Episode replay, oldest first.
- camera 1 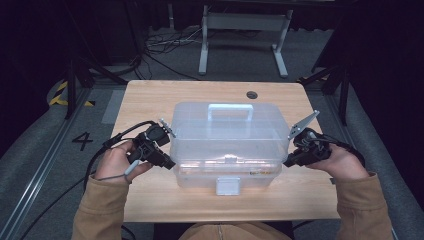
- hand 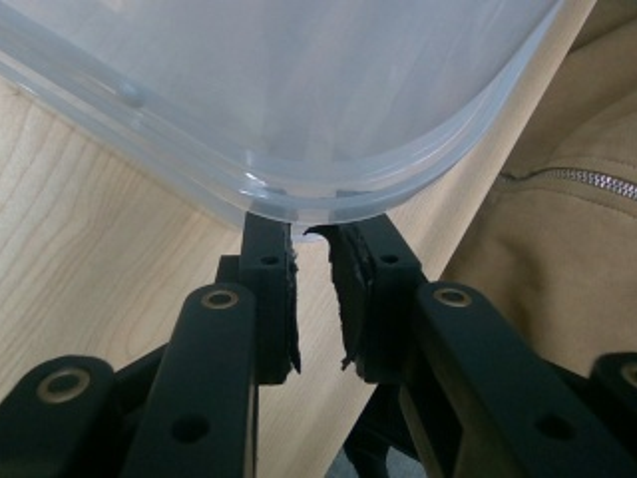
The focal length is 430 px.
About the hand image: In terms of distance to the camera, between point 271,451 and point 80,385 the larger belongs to point 271,451.
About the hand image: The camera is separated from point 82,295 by 21.1 cm.
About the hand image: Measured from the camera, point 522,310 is 26.1 cm away.
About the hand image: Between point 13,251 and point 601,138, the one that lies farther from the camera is point 601,138.
